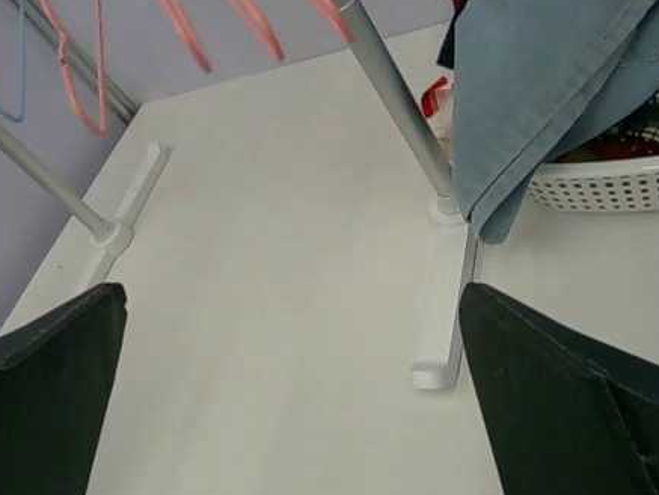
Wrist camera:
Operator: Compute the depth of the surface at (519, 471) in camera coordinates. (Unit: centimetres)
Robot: 11.6 centimetres.
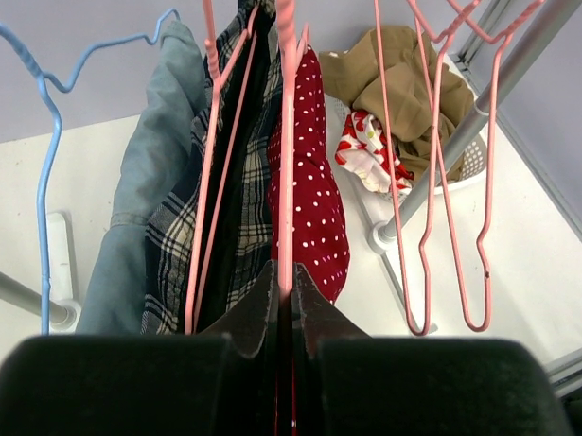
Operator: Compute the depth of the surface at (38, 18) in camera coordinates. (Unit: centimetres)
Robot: 52.7 centimetres.
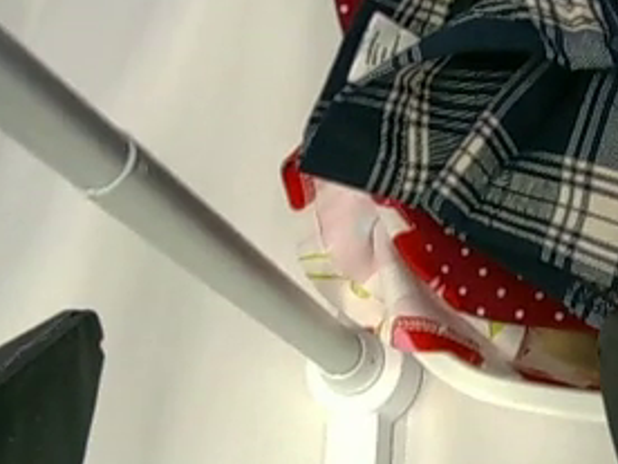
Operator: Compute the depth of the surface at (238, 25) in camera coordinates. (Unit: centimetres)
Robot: 63.0 centimetres.
